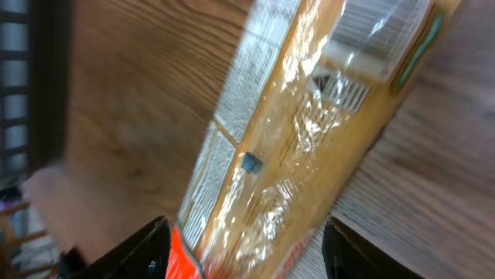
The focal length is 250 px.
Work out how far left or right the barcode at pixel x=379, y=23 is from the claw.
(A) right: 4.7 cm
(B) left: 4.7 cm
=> A
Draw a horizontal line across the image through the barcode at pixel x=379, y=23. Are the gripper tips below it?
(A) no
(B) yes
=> B
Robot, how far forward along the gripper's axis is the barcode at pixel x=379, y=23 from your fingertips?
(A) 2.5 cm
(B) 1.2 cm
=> A
